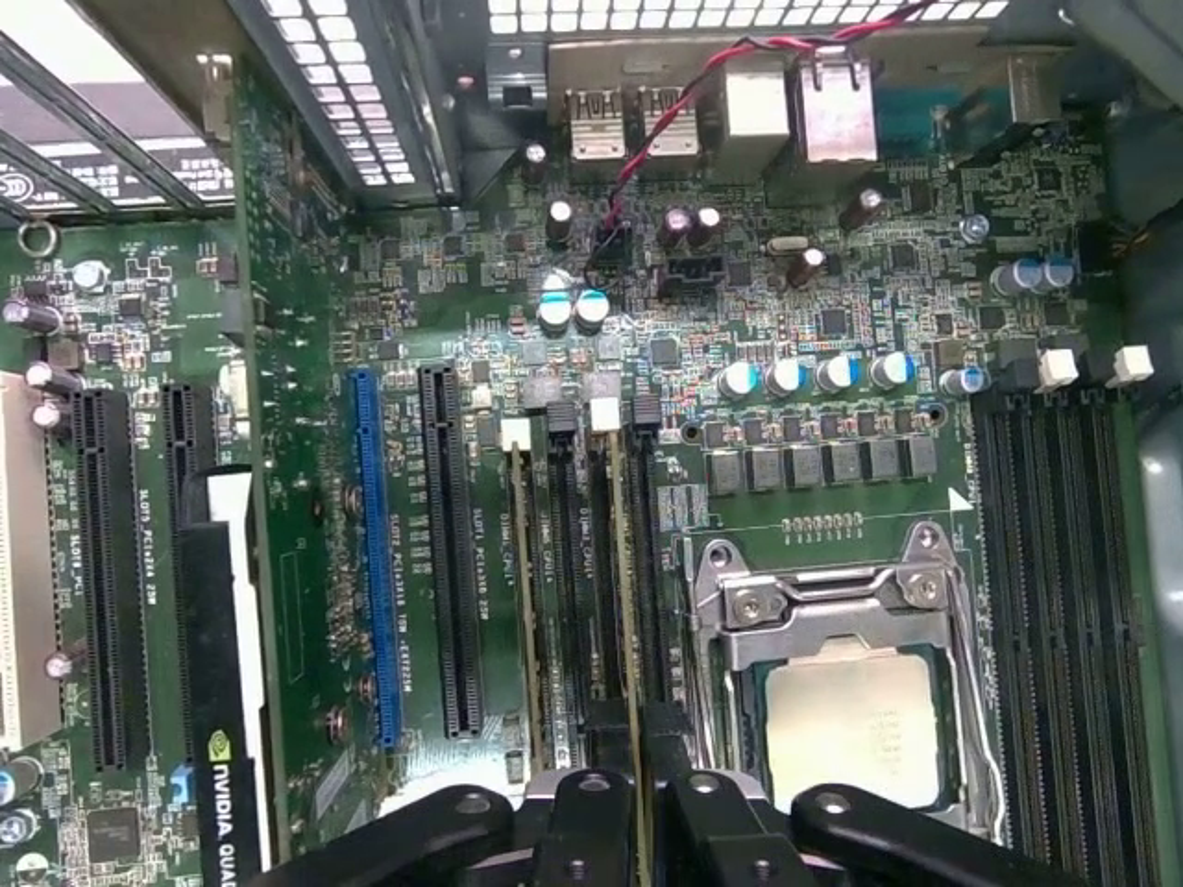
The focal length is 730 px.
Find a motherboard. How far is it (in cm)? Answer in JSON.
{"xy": [725, 490], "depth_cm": 18.6}
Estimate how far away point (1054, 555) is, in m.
0.194
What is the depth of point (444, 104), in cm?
15.6
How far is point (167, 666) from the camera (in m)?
0.178
